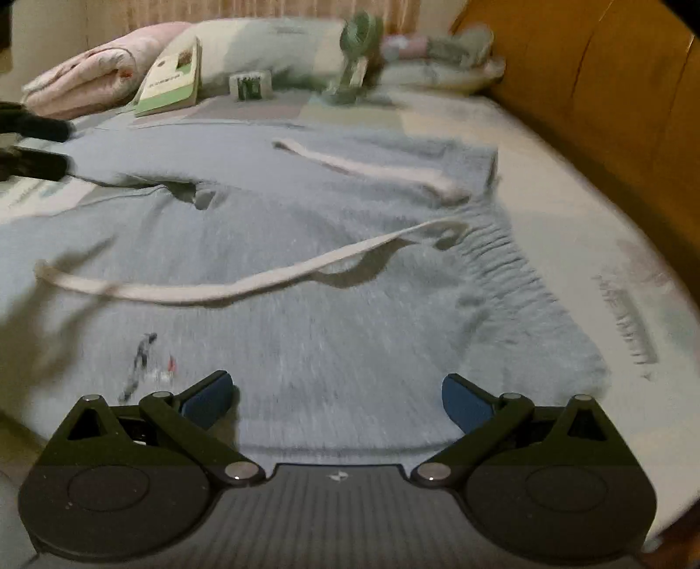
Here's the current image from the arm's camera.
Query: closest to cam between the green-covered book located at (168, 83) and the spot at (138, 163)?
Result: spot at (138, 163)
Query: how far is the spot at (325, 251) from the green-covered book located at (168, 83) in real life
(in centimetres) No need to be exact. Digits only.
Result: 78
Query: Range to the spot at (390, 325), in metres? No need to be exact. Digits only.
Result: 0.17
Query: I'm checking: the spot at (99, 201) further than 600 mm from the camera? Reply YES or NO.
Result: NO
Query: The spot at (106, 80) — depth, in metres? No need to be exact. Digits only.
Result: 0.70
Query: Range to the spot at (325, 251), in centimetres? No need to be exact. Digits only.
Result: 21
